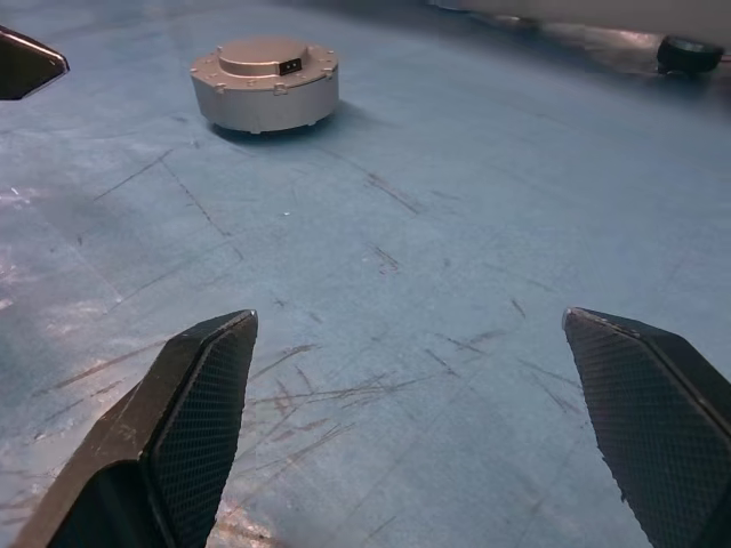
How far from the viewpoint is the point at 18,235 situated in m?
0.21

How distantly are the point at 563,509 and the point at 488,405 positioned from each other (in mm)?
35

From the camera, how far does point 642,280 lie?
19.9 centimetres

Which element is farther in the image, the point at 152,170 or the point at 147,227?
the point at 152,170

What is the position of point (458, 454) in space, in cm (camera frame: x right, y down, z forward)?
(2.9, 5.4, 13.5)

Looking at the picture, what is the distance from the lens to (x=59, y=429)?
142 millimetres

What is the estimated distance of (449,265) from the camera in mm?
199

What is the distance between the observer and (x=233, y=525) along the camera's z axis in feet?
0.40

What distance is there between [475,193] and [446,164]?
3.3 centimetres

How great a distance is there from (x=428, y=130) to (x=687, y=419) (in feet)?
0.87

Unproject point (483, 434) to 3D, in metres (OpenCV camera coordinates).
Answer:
(0.038, 0.050, 0.140)

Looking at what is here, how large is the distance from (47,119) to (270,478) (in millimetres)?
315

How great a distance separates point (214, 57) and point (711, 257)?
1.039 feet

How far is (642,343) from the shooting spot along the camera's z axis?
0.254 ft

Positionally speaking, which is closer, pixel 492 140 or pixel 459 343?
pixel 459 343

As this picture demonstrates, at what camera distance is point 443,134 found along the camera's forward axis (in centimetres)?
30.0

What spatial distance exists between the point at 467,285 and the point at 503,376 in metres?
0.05

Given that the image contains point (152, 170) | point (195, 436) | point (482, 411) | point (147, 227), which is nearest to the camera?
point (195, 436)

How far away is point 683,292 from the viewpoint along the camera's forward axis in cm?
19.3

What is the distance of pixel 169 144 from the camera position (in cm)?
28.3

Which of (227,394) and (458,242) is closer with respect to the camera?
(227,394)

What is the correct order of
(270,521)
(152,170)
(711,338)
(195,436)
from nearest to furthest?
1. (195,436)
2. (270,521)
3. (711,338)
4. (152,170)

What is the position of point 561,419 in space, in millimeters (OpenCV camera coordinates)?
(64, 46, 144)
